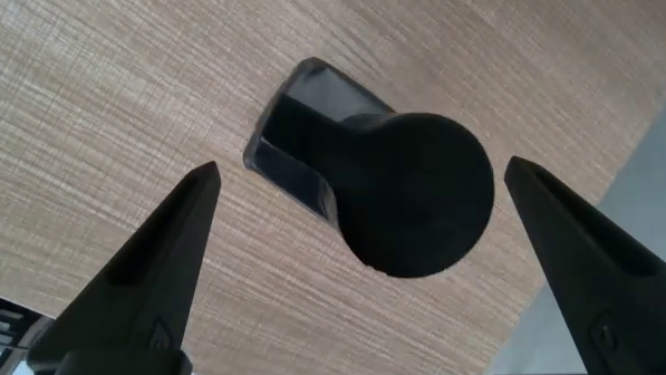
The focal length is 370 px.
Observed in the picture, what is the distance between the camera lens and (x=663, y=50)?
0.235 meters

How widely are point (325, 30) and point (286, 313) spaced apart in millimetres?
160

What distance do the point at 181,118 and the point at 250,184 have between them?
48 mm

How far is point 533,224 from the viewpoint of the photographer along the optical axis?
4.10 inches

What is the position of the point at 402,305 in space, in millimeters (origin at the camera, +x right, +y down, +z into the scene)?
(44, 74, 228)

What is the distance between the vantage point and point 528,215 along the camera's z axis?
10.8cm

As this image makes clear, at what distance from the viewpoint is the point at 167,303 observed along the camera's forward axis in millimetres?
80

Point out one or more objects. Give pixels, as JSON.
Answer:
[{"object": "round black cap", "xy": [409, 192]}]

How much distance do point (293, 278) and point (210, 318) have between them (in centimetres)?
5.2

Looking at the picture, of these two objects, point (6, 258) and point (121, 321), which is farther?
point (6, 258)

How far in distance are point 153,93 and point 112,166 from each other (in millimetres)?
43

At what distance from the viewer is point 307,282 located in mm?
213

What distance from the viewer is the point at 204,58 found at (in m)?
0.180

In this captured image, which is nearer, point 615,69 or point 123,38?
point 123,38

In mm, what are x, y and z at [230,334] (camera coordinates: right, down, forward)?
(-59, 85, 209)

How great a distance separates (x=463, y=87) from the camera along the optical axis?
0.210 meters

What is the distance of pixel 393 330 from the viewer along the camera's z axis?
230 millimetres

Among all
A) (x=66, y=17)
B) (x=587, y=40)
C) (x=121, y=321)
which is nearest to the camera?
(x=121, y=321)
